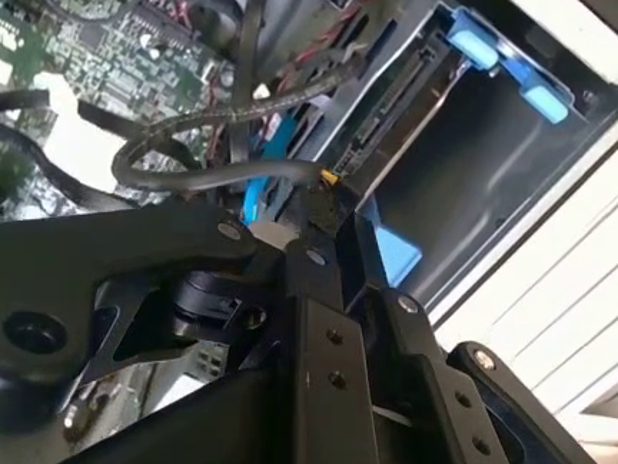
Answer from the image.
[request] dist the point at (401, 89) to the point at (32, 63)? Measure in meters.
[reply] 0.222 m
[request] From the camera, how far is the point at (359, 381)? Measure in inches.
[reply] 3.3 in
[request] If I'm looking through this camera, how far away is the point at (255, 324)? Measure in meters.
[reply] 0.113 m
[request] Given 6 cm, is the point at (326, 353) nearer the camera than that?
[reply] no
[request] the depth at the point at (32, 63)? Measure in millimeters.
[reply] 309 mm
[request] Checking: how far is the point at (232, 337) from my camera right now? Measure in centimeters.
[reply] 11.1 cm
